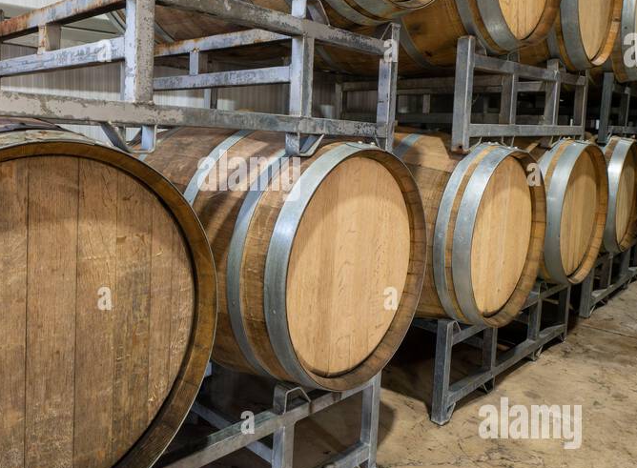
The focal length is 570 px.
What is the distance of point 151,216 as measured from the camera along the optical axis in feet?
4.63

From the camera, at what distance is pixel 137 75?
4.45 ft

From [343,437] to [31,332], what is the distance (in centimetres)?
196

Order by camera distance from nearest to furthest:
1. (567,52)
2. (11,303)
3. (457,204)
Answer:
1. (11,303)
2. (457,204)
3. (567,52)

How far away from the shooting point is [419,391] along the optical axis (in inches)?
136

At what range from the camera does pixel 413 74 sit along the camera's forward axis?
11.3 feet

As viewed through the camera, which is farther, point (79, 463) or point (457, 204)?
point (457, 204)

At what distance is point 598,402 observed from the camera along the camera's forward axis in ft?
11.4

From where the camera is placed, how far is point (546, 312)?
5.16m

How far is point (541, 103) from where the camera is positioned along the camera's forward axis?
5180 mm

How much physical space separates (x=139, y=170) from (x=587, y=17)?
137 inches

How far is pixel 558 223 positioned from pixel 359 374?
1.96 meters

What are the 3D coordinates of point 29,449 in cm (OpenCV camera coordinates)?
(-67, 50, 127)

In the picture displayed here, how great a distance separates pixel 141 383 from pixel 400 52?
238 centimetres

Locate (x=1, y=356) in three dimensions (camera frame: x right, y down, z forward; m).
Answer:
(-0.69, 0.26, 1.17)

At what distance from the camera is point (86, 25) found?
12.3 feet

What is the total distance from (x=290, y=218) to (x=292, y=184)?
13 cm

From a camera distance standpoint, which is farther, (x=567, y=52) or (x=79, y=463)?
(x=567, y=52)

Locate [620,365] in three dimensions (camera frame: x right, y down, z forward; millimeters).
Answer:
(1950, 861, 4074)

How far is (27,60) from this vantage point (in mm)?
1917

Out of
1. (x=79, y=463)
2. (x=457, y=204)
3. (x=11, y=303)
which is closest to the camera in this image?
(x=11, y=303)

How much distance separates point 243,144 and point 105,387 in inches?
40.8
